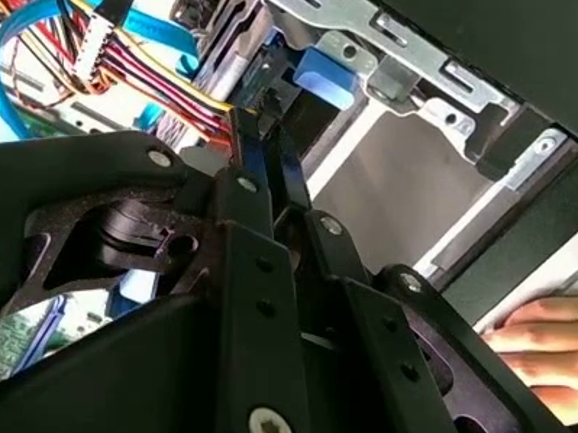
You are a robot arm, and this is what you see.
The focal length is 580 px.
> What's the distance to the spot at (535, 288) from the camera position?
Roughly 42.4 centimeters.
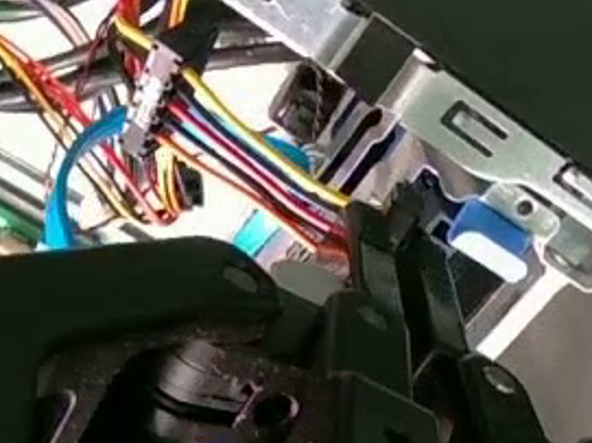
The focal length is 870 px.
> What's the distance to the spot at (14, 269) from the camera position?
Roughly 9.3 centimeters.
